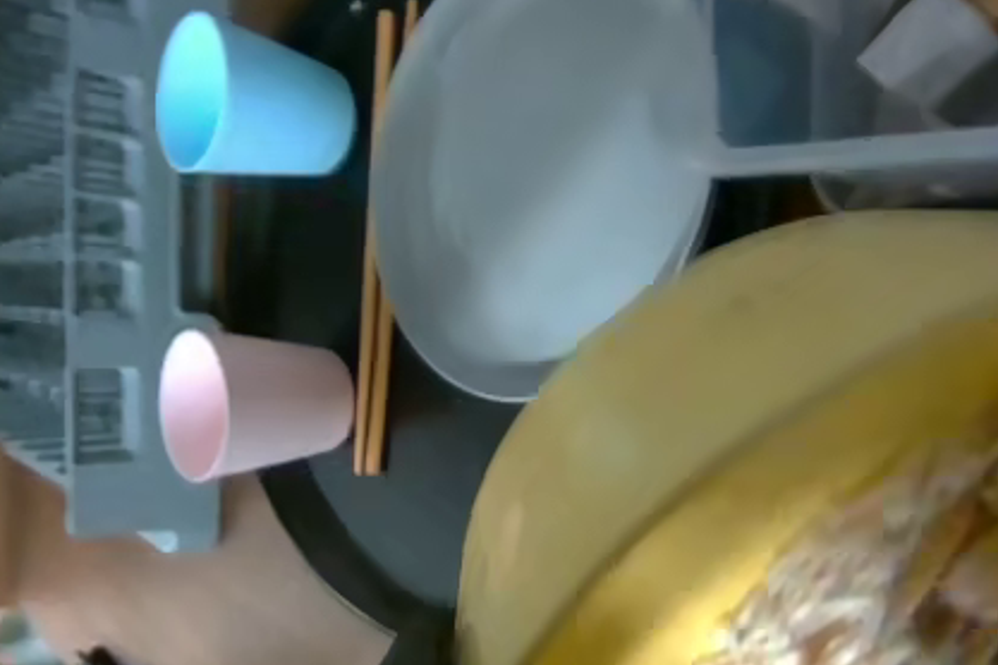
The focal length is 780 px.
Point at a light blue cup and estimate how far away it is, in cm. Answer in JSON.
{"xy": [252, 104], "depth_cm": 37.9}
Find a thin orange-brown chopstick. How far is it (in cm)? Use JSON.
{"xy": [384, 15], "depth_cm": 39.6}
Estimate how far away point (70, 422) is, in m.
0.49
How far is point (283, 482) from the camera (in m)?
0.47
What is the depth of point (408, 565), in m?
0.40
